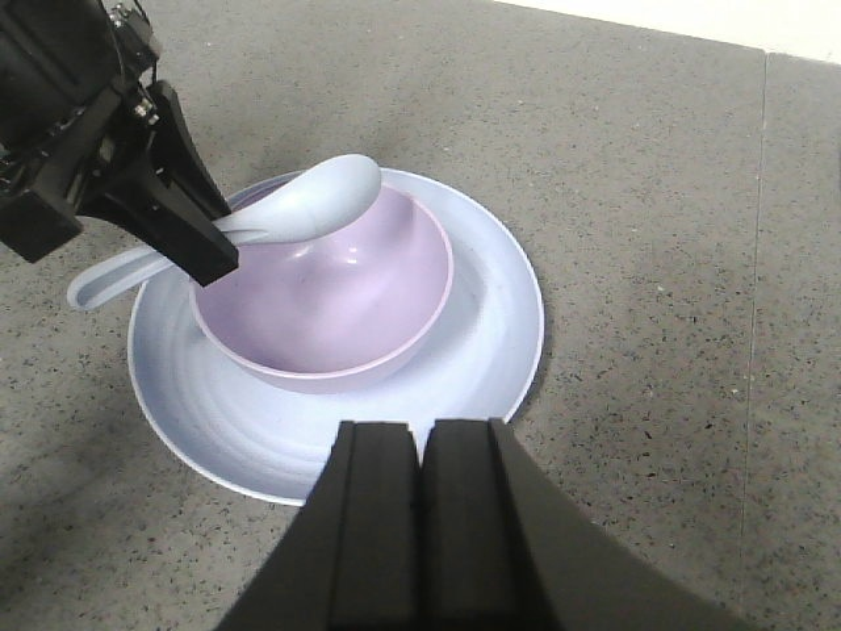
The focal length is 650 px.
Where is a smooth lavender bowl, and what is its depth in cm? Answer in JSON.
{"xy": [325, 314], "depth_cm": 37.5}
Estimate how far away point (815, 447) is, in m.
0.341
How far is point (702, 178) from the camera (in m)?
0.465
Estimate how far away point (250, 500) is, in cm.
32.3
